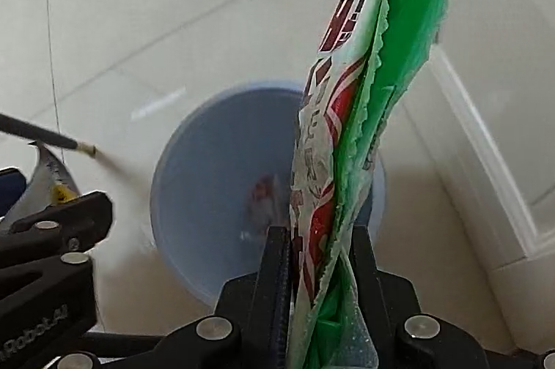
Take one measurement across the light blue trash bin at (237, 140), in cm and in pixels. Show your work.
Actual size ≈ 23.5 cm
Edges: (205, 303), (233, 89)
Size in pixels = √((233 - 205)² + (303 - 89)²) = 216 px
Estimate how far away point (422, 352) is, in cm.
6.6
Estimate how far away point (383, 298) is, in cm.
8.2
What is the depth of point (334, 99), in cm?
7.5
